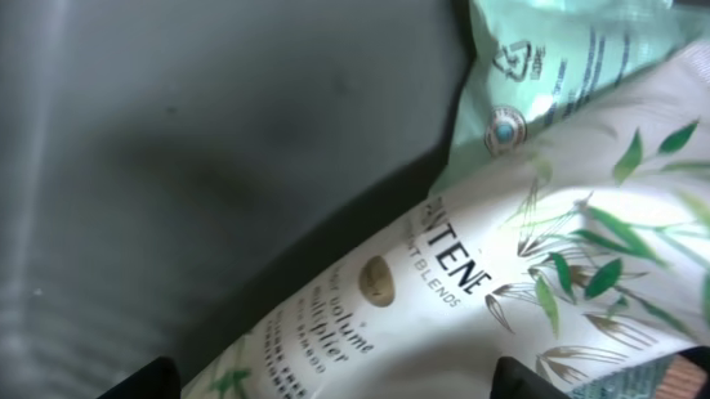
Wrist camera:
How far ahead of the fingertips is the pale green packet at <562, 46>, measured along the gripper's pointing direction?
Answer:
~5.1 cm.
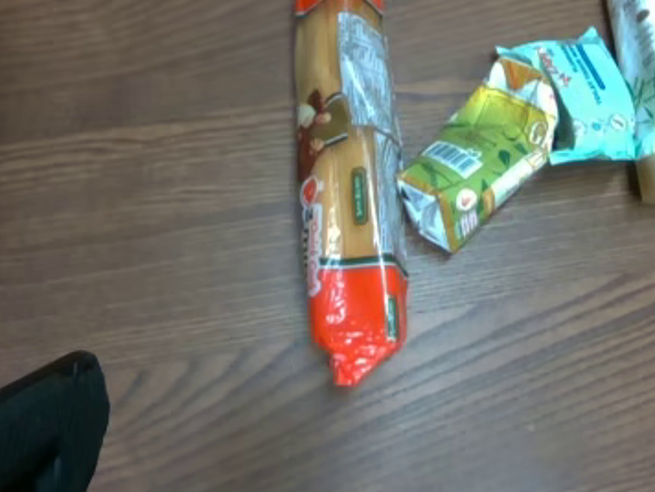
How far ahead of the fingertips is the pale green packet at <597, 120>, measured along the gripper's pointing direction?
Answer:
~29.1 cm.
